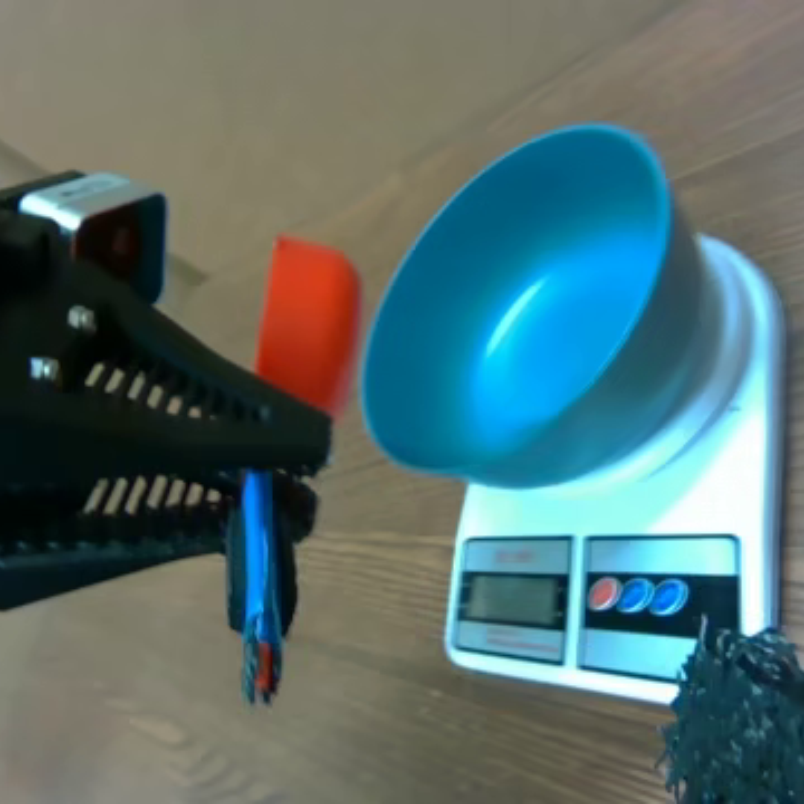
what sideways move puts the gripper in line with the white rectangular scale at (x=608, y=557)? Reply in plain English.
Compared with the fingertips, the white rectangular scale at (x=608, y=557) sits off to the side by 11.3 centimeters to the right.

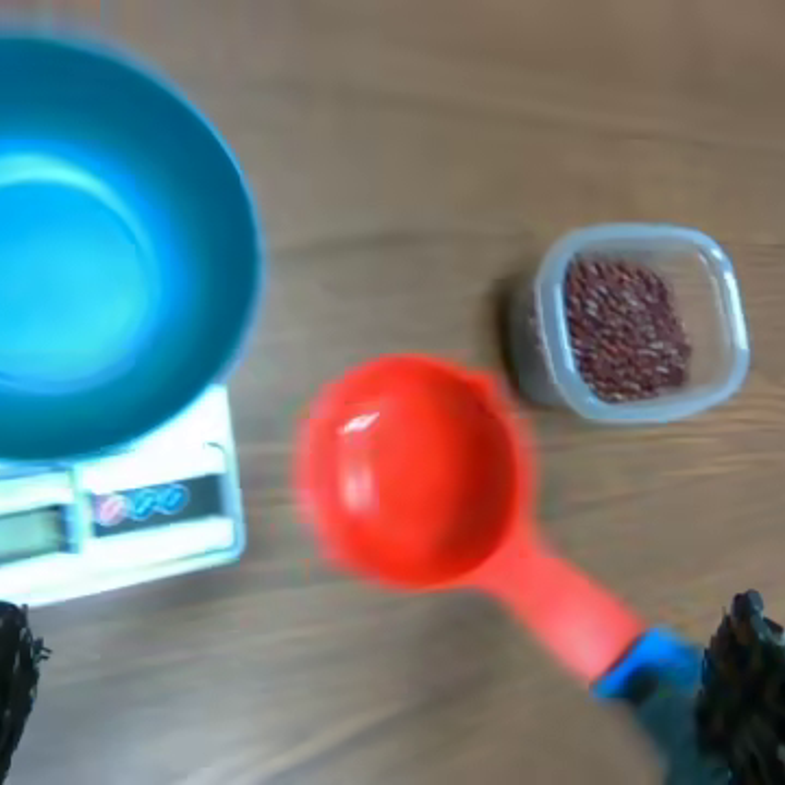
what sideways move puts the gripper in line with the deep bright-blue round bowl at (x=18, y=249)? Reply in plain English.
Compared with the fingertips, the deep bright-blue round bowl at (x=18, y=249) sits off to the side by 16.5 centimeters to the left.

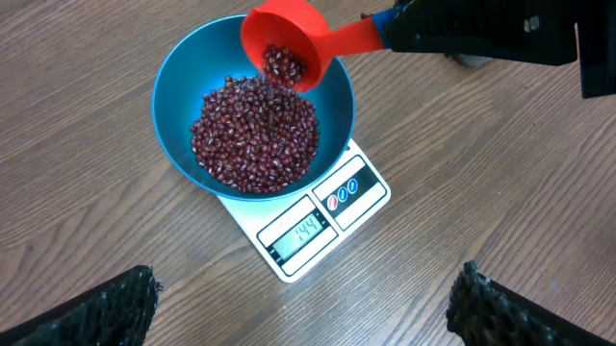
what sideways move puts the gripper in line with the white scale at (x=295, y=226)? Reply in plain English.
Compared with the fingertips, the white scale at (x=295, y=226) sits off to the side by 1.3 centimeters to the left.

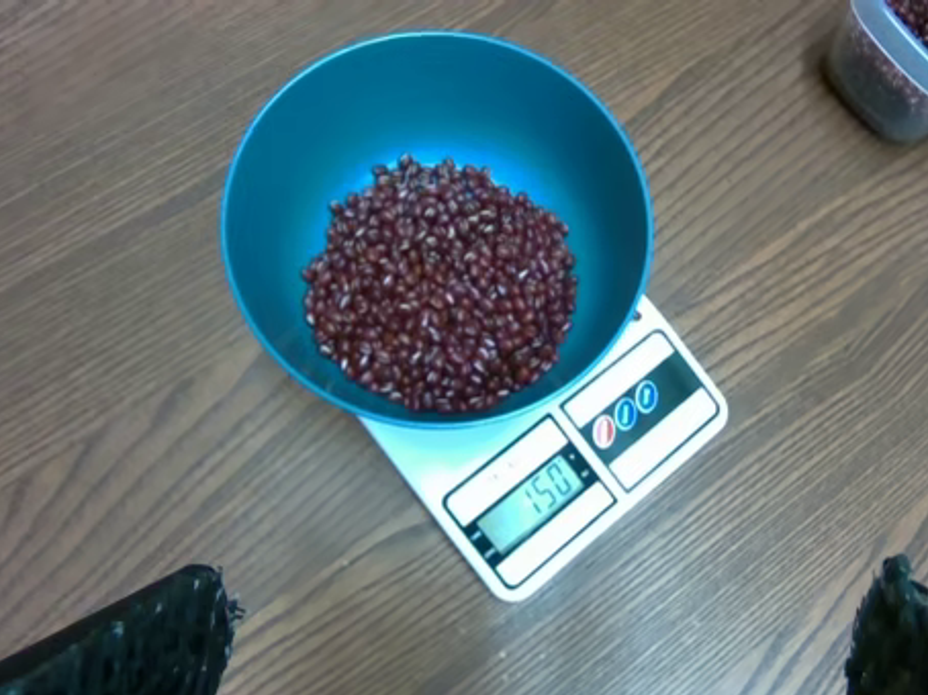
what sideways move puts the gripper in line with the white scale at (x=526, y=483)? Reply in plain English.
Compared with the fingertips, the white scale at (x=526, y=483) sits off to the side by 1.3 centimeters to the left.

